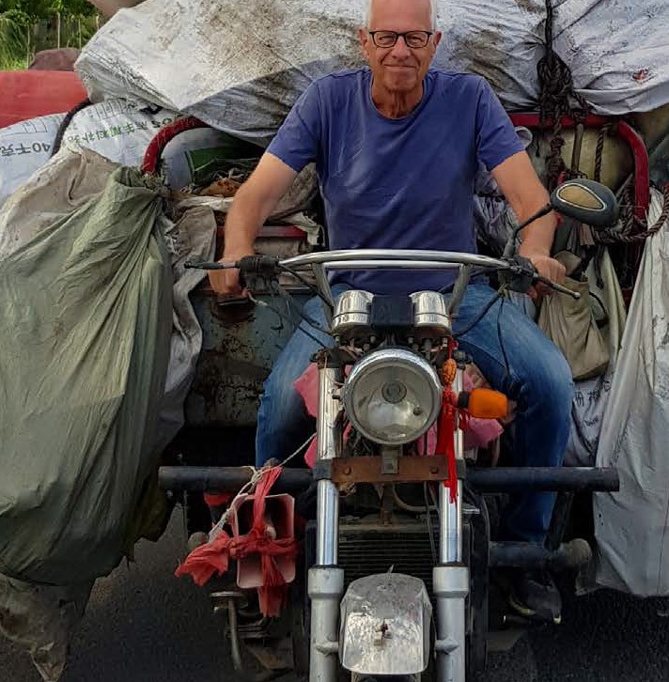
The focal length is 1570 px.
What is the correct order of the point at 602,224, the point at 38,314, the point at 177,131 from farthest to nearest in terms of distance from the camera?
the point at 177,131 → the point at 38,314 → the point at 602,224

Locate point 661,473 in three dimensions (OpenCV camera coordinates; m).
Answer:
(0.84, 0.34, 4.01)

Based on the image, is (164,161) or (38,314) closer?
(38,314)

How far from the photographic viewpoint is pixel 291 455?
12.3 ft

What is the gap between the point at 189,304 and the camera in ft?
13.7

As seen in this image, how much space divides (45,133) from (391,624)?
2926 millimetres

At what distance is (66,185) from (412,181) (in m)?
1.03

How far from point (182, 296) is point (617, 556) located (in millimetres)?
1336

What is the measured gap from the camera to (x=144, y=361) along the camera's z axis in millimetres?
3922

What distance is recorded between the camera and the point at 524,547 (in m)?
3.68

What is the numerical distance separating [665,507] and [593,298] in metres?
0.64

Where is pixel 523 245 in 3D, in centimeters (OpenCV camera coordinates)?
(48, -24, 399)

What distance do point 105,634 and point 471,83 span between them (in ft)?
5.98

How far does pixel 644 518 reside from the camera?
4033 millimetres

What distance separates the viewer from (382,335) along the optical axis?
332 cm

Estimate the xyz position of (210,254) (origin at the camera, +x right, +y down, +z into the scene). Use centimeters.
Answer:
(-34, -24, 434)

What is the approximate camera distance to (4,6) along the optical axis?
1848cm

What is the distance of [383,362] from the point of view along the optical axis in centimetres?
308

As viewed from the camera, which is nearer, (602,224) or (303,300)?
(602,224)

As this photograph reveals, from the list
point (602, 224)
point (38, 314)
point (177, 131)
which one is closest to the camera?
point (602, 224)

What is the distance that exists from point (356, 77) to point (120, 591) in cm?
167

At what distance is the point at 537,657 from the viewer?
4.21 m
